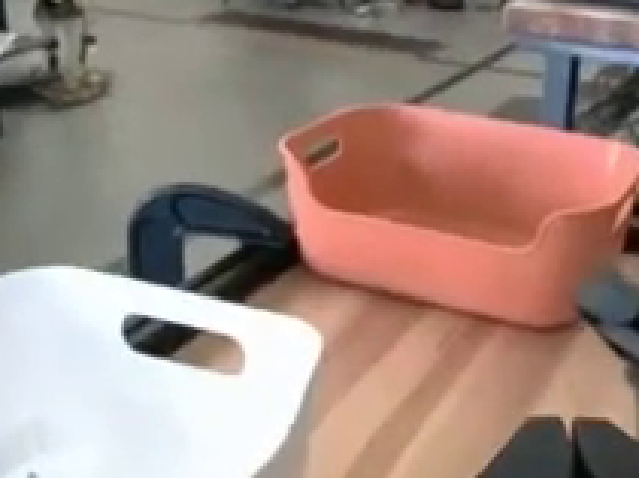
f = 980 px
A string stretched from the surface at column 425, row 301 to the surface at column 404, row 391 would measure 0.10 meters.
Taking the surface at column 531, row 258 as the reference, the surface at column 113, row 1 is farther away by 5.06 meters.
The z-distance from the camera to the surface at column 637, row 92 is 2.42 meters.
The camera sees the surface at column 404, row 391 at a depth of 0.49 meters.
